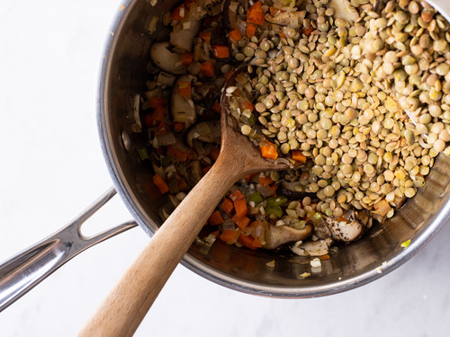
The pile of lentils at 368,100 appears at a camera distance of 12.7 in.
